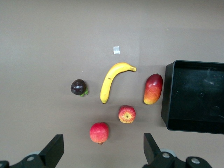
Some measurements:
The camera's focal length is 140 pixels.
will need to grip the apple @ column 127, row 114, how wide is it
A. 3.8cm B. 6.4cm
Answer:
B
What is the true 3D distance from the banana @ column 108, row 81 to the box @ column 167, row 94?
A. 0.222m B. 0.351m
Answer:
A
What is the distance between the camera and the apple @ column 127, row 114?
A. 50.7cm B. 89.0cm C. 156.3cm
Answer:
A
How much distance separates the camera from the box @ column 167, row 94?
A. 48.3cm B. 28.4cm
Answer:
A
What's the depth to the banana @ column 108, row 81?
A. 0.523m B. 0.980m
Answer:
A
